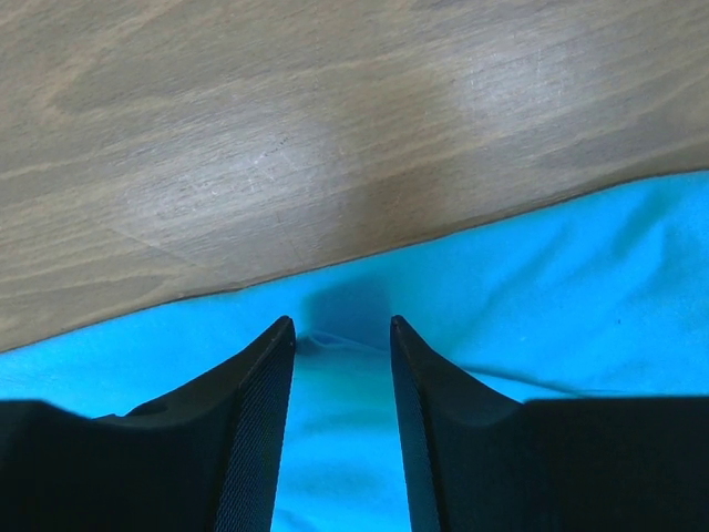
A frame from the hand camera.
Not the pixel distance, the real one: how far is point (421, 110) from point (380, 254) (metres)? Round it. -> Close to 0.05 m.
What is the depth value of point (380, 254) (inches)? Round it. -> About 6 in from the camera.
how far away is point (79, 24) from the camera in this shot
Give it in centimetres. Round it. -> I'd say 15 cm.
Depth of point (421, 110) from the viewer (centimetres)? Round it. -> Estimated at 14 cm.
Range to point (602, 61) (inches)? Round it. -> Approximately 5 in.
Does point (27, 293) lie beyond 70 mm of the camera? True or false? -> true
